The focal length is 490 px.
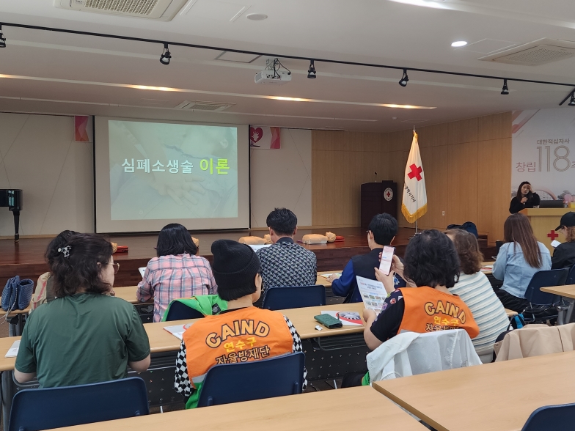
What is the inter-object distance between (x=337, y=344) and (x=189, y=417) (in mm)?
1653

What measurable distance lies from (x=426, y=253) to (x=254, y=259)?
0.76 m

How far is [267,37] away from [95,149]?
647 centimetres

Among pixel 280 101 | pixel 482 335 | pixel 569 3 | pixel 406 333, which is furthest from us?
pixel 280 101

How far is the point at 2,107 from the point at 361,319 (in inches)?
359

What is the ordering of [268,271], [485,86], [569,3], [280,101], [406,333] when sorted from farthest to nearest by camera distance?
[280,101], [485,86], [569,3], [268,271], [406,333]

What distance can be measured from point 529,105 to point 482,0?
5.62 m

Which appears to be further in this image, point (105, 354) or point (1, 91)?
point (1, 91)

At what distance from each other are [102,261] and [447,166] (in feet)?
34.6

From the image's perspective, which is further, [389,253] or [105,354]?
[389,253]

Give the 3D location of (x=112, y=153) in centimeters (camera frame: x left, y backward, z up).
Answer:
(374, -1046, 133)

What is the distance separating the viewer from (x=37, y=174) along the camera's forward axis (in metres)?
10.3

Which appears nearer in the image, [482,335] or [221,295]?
[221,295]

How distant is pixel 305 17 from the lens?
14.9 ft

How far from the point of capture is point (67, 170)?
10.5 metres

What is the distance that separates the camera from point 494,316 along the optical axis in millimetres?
2419

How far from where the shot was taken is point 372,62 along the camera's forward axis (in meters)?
6.15

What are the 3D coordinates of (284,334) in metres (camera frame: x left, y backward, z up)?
(0.01, -1.92, -0.47)

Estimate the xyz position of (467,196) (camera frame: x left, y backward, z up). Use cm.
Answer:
(-398, -1082, 43)

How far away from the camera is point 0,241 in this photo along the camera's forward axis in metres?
9.54

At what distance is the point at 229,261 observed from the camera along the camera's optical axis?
1.92 meters

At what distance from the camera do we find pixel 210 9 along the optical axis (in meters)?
4.33

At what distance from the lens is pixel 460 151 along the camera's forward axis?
1100cm
